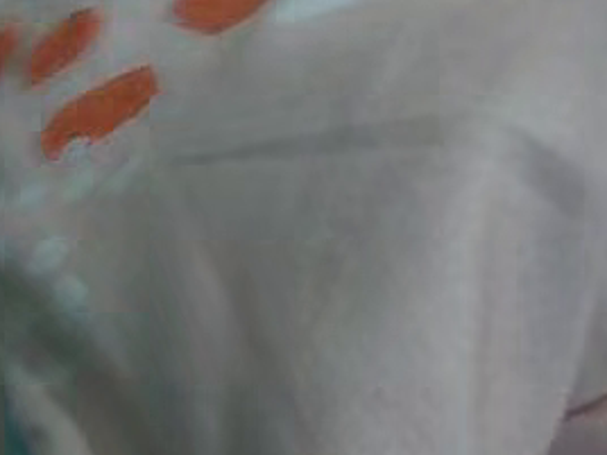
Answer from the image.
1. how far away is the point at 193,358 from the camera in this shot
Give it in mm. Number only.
77
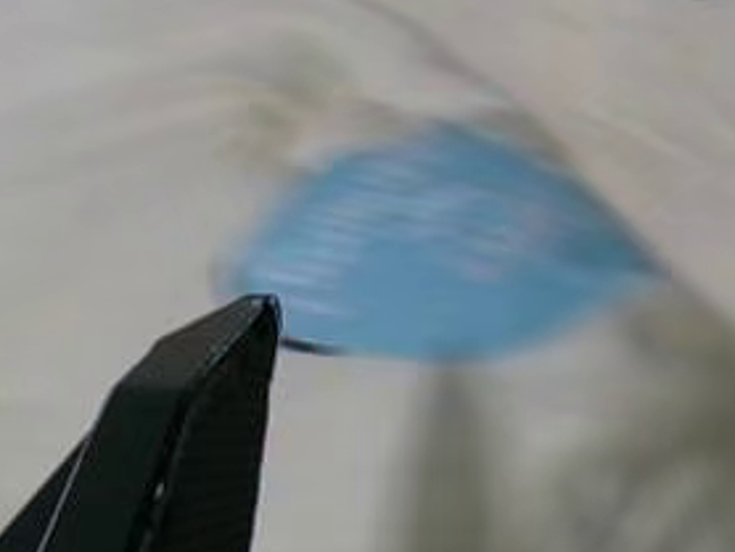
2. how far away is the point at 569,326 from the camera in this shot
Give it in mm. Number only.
219
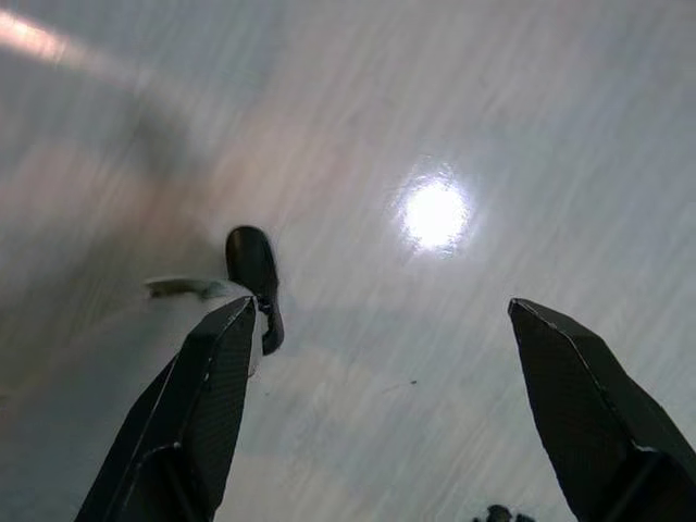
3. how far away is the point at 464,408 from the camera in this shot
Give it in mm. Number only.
671
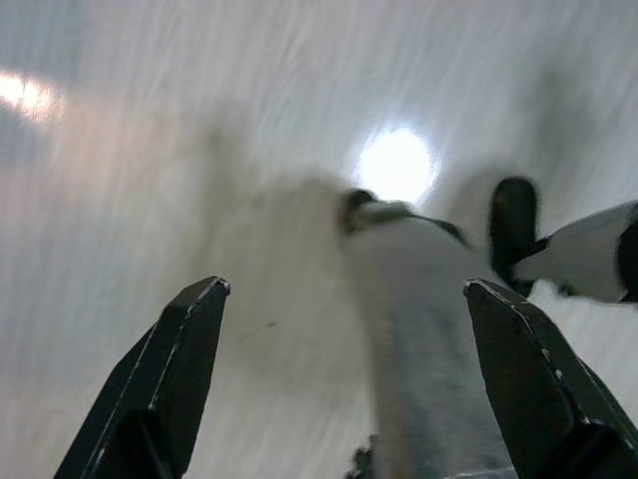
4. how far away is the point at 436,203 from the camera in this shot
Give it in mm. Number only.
592
